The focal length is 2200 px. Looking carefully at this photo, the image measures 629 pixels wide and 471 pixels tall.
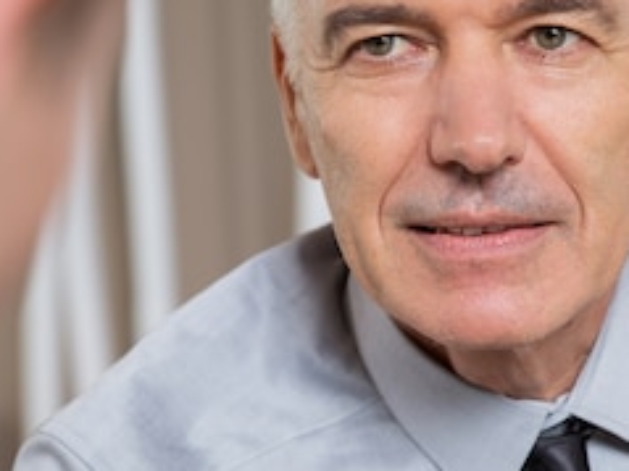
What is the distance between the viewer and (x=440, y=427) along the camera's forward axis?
153 centimetres

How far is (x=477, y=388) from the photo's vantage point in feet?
5.05

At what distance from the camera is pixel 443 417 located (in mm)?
1529

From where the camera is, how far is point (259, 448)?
154cm

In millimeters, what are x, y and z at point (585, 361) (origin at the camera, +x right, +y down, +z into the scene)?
(193, 90, 1566)

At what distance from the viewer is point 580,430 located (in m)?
1.55

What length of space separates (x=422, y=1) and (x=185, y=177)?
1071 millimetres

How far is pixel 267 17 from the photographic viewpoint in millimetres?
2476

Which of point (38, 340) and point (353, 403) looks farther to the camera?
point (38, 340)

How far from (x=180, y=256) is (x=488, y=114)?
1.11 meters

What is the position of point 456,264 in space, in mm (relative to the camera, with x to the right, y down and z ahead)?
(94, 19, 1455)

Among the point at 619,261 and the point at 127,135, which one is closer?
the point at 619,261

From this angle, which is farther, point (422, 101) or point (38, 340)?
point (38, 340)

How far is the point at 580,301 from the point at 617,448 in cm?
14

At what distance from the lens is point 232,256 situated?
2512 mm

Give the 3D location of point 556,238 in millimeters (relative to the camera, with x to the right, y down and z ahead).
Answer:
(161, 2, 1465)

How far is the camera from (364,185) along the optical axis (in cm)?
149

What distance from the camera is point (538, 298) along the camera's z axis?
4.78 feet

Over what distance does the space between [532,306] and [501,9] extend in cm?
20

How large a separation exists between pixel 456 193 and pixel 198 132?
3.53 feet

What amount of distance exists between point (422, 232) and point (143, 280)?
1113mm
